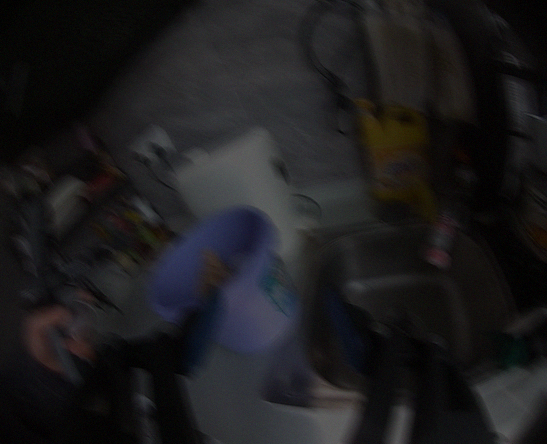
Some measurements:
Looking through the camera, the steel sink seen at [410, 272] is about 42.8 centimetres away.
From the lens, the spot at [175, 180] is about 35.3 centimetres away.
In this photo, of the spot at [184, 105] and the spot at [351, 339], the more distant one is the spot at [184, 105].
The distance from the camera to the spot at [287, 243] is 42.9 centimetres.
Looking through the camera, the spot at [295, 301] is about 31.0 centimetres away.
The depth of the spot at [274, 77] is 38.6 centimetres.
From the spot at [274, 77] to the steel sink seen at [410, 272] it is 56.4 centimetres.
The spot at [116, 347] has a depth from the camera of 5.7 centimetres.
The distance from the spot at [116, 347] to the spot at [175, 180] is 35.2 centimetres.
